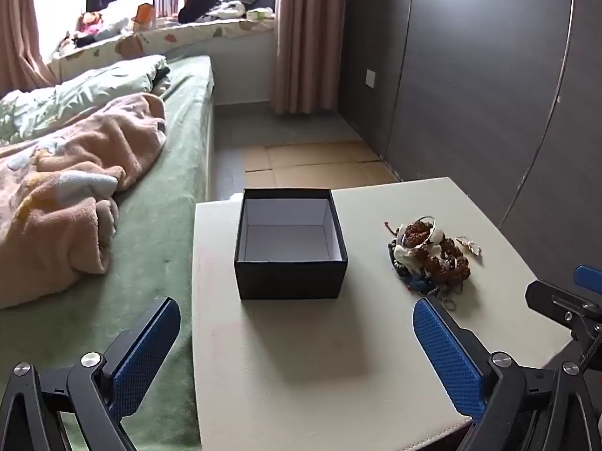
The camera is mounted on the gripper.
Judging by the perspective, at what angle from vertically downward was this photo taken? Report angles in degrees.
48°
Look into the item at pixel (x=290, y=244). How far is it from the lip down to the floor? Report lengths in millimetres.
55 mm
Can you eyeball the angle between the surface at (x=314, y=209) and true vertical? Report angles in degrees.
1°
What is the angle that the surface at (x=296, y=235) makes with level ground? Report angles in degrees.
2°
